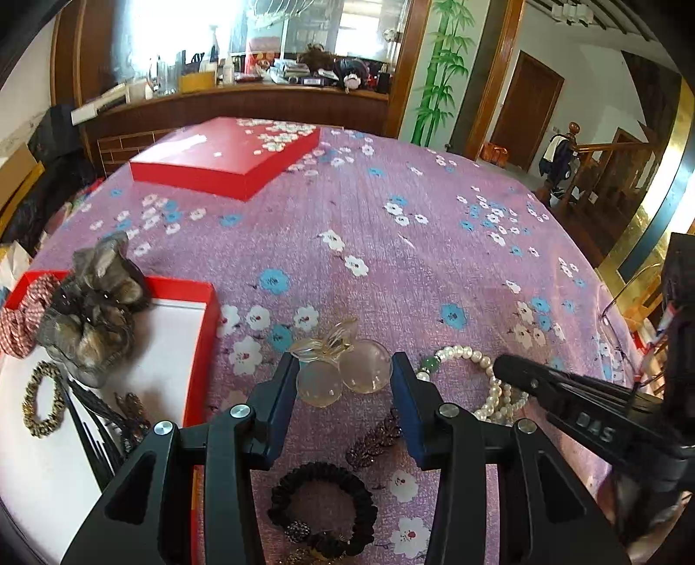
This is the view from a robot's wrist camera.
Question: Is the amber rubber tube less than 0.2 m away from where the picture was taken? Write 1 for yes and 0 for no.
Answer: I can't see the amber rubber tube here.

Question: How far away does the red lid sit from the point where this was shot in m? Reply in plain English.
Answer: I'd say 0.274 m.

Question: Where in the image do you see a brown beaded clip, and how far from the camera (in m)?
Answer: <376, 439>, 0.139 m

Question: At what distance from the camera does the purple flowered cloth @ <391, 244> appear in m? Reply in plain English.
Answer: It's about 0.266 m away.

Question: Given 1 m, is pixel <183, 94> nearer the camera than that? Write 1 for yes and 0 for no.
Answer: 1

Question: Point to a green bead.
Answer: <429, 364>

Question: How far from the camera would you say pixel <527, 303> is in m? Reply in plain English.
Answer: Roughly 0.245 m.

